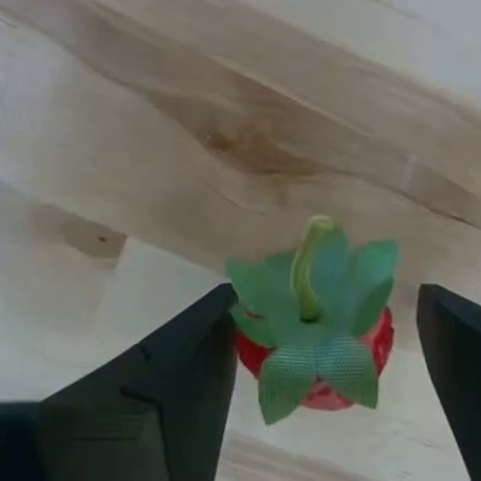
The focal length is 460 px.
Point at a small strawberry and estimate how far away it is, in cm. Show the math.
Location: (313, 318)
Endpoints: (307, 231), (333, 410)
Apparent span = √((333 − 307)² + (410 − 231)²) = 181 px
True span ≈ 3.6 cm
Depth = focal length × true span / apparent span = 460 × 3.6 / 181 = 9.1 cm
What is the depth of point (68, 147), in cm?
9.8
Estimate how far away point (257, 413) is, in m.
0.126
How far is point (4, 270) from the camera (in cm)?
10.9
